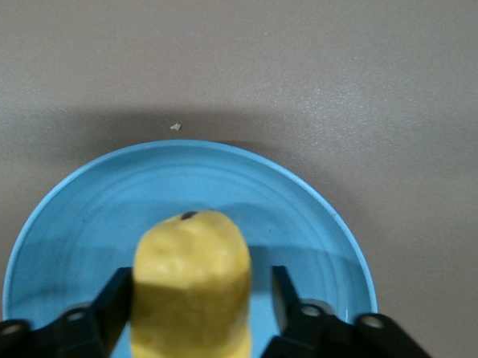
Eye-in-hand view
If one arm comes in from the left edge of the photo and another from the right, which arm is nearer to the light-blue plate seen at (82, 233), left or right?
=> Left.
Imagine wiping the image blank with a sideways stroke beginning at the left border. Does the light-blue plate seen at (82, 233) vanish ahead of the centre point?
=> Yes.
